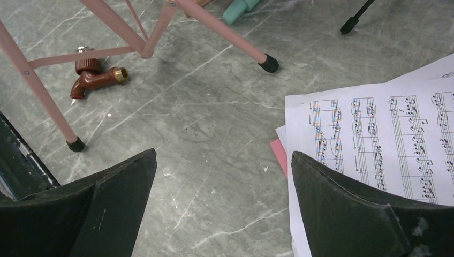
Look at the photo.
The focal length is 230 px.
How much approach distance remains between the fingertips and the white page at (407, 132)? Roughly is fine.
It's 3 inches.
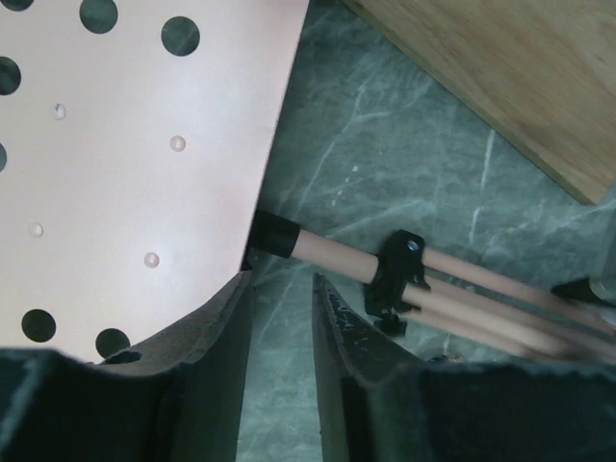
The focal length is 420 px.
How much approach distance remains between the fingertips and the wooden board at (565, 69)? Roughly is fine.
It's 8 inches.
